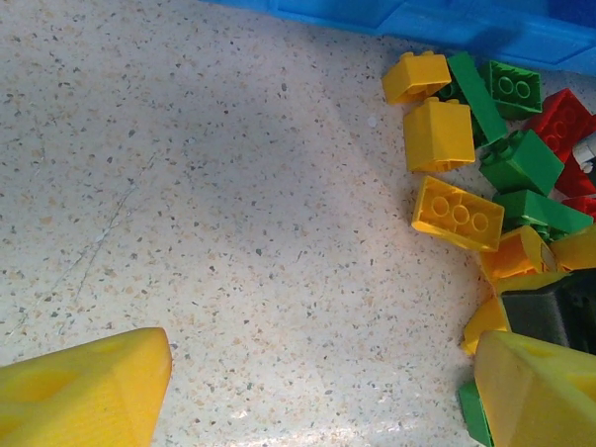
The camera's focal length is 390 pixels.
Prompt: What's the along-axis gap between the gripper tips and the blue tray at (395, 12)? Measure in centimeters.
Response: 18.8 cm.

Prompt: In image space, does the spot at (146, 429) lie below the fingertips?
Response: Yes.

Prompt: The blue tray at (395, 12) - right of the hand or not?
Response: Yes.

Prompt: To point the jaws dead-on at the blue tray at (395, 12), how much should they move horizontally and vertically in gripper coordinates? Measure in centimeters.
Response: Right: 4.2 cm / up: 7.4 cm.

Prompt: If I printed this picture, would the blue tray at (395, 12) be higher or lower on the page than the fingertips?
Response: Higher.

